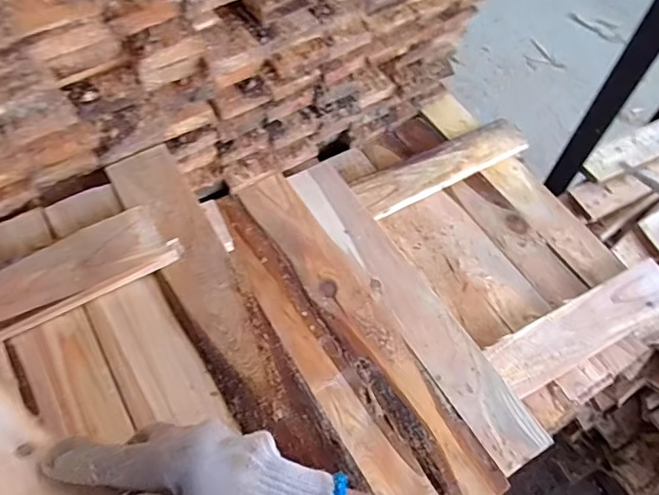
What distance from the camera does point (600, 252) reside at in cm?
71.4

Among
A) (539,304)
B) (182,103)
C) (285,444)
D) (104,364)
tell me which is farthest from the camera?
(539,304)

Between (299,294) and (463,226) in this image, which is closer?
(299,294)

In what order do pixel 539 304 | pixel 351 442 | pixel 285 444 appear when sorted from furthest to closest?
pixel 539 304 > pixel 351 442 > pixel 285 444

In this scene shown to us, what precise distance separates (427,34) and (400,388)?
0.515 metres

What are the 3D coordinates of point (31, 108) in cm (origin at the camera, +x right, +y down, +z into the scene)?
(-28.0, -13.1, 49.1)

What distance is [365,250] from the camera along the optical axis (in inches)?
26.27

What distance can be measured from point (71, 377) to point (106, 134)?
0.856 feet

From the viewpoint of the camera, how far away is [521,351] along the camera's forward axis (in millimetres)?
609

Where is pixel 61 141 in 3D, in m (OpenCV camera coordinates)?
(-0.283, -0.112, 0.548)

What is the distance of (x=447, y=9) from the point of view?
0.717 meters

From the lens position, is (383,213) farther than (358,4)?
Yes

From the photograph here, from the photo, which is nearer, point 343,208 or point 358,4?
point 358,4

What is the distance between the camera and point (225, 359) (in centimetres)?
47.1

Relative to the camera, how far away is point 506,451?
53.2 centimetres

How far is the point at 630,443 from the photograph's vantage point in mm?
1096

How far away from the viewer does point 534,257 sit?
70.7cm

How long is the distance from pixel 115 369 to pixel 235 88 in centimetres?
37.4

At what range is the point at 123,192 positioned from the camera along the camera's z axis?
58.0cm

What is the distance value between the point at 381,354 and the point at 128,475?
35.3 centimetres

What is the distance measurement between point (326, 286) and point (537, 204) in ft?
1.218

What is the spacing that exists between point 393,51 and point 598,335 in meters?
0.491

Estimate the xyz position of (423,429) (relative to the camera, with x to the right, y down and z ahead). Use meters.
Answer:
(0.107, 0.206, 0.545)
